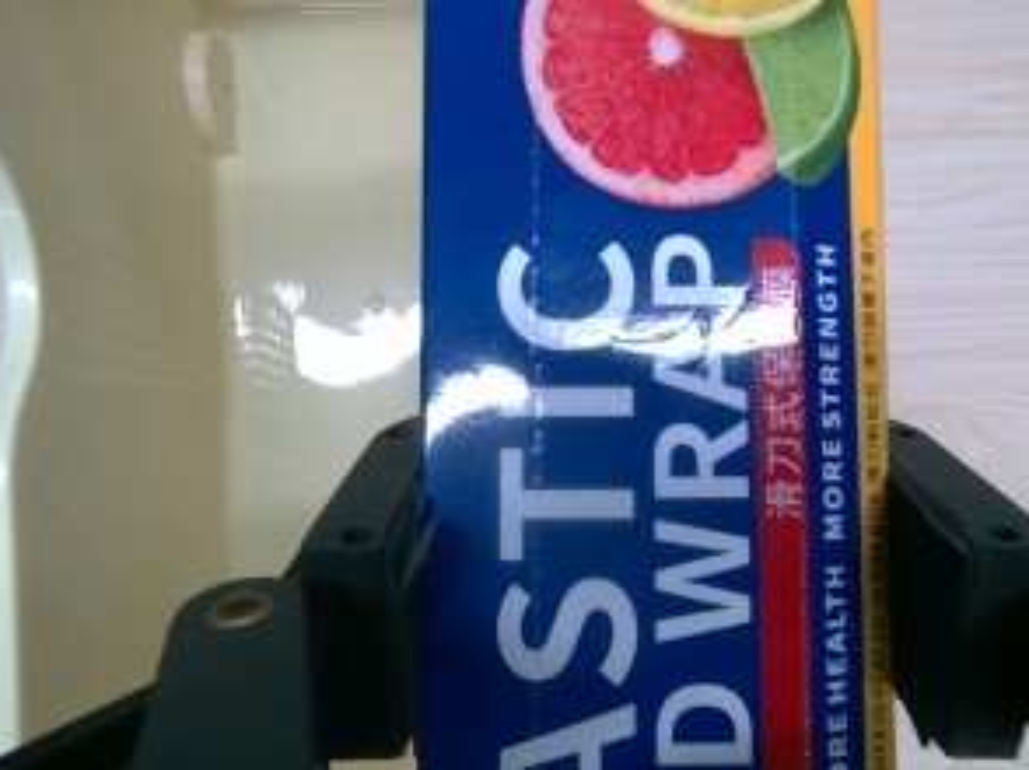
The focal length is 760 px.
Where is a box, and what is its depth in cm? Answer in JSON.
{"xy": [645, 439], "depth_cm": 8.5}
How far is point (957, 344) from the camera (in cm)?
39.7
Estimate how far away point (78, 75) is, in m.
0.241
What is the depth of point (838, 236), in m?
0.087
